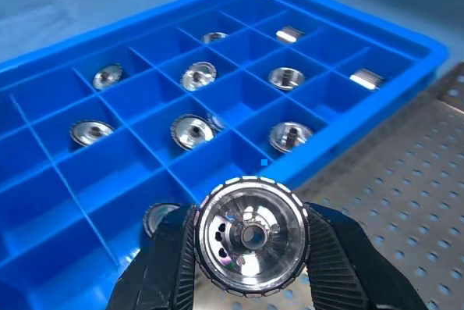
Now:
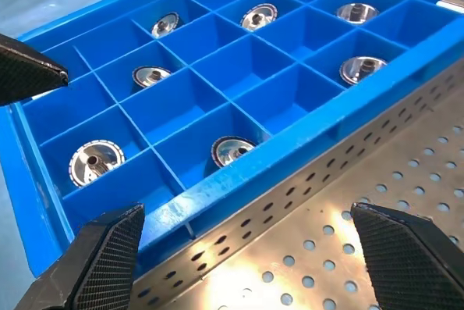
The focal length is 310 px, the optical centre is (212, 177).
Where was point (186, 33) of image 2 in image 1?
[128, 88]
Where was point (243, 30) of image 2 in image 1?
[182, 90]
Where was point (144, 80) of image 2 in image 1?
[83, 136]
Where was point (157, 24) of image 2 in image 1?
[99, 74]
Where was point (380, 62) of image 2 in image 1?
[303, 131]
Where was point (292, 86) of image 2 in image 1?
[226, 149]
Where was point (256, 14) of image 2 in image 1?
[196, 72]
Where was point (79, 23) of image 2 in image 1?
[15, 73]
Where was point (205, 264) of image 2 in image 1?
out of view
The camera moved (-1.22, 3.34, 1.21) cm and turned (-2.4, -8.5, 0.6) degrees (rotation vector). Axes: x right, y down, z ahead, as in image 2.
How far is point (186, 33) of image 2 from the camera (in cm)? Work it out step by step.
Same point in image 1: (128, 88)
Lens distortion: small
Corrected for the turn = (128, 88) rotated by (2.4, 8.5, -0.6) degrees = (174, 77)
Shift in y = 77 − 33 = 44 px
Pixels from centre = 77 − 177 = -100 px
Depth = (focal length × move down − pixels from centre × move ahead) ÷ shift = (310 × 3.34 − (-100) × 1.21) ÷ 44 = (1035.4 − (-121)) ÷ 44 = 1156.4 ÷ 44 = 26.3 cm
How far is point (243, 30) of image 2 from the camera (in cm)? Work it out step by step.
Same point in image 1: (182, 90)
Lens distortion: small
Corrected for the turn = (182, 90) rotated by (2.4, 8.5, -0.6) degrees = (227, 76)
Shift in y = 76 − 30 = 46 px
Pixels from centre = 76 − 177 = -101 px
Depth = (focal length × move down − pixels from centre × move ahead) ÷ shift = (310 × 3.34 − (-101) × 1.21) ÷ 46 = (1035.4 − (-122.21)) ÷ 46 = 1157.61 ÷ 46 = 25.2 cm
